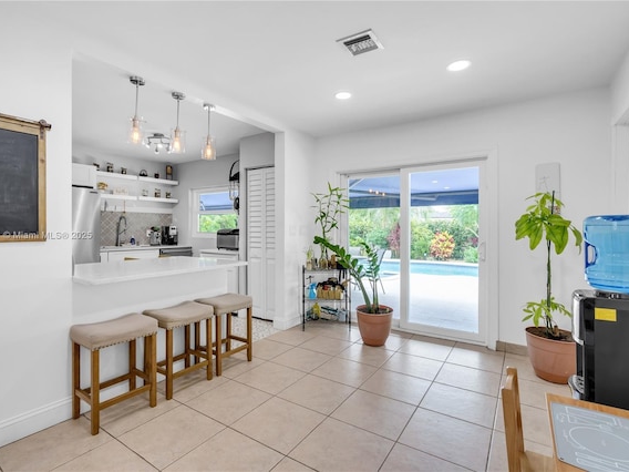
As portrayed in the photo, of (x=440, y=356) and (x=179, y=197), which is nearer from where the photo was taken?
(x=440, y=356)

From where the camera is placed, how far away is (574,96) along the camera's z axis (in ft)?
10.5

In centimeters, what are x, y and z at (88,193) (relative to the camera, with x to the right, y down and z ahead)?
(-314, -59, 462)

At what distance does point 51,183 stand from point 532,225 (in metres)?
3.54

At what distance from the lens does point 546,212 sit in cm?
288

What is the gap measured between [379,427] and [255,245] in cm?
298

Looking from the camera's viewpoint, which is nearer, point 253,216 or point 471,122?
point 471,122

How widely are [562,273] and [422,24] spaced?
257 centimetres

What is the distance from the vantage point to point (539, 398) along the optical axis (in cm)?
257

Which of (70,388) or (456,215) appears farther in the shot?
(456,215)

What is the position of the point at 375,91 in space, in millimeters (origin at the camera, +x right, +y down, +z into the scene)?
(565, -1336, 3166)

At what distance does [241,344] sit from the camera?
3.64m

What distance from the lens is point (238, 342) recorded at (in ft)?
12.0

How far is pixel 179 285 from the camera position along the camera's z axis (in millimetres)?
2969

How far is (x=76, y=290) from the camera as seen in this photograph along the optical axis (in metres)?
2.23

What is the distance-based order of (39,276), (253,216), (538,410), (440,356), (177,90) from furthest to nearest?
(253,216) > (440,356) > (177,90) > (538,410) > (39,276)

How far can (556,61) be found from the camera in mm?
2636

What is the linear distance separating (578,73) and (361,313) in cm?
285

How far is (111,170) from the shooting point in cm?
551

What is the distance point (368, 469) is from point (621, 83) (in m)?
3.28

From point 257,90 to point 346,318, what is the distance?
9.85 feet

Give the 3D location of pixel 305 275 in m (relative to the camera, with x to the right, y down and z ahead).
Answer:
(-0.13, 0.53, 4.53)

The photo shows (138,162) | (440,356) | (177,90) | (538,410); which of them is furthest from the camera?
(138,162)
